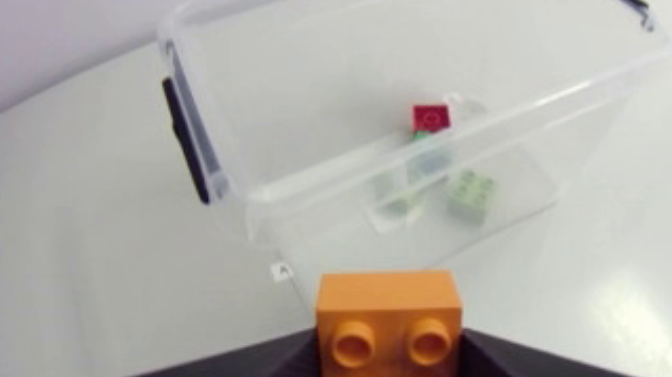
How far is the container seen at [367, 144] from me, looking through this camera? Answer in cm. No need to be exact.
~43 centimeters.
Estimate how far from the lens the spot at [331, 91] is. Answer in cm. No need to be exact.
~37 centimeters.
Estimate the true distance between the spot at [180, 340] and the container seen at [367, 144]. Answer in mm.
~232 millimeters.
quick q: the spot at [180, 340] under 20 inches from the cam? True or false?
True.
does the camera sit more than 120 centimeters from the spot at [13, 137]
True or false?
False.
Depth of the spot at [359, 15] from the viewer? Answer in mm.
~335 millimeters.
